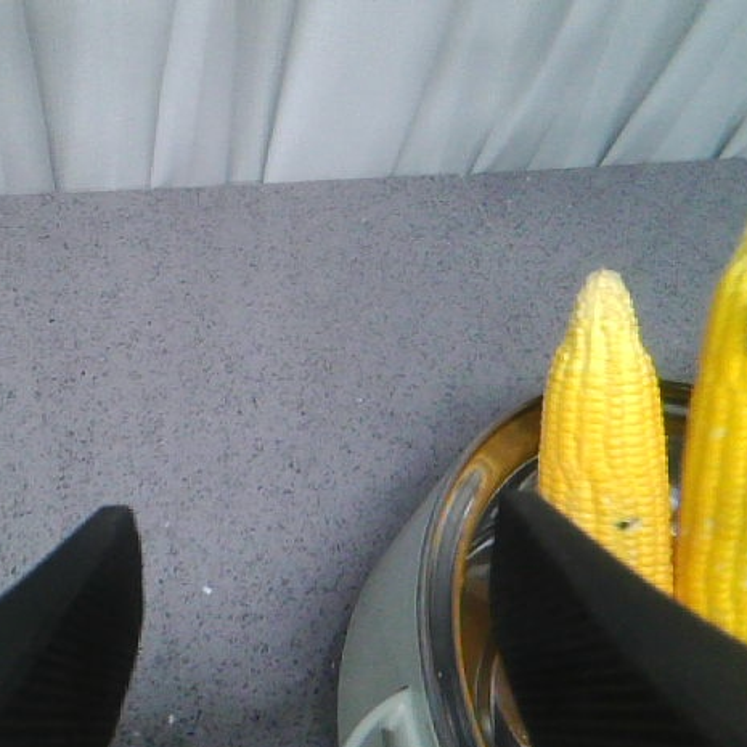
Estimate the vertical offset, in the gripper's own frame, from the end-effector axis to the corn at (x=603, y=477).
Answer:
down by 0.072 m
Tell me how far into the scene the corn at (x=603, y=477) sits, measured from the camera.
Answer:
0.278 m
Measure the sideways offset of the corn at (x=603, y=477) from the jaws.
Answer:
right by 0.102 m
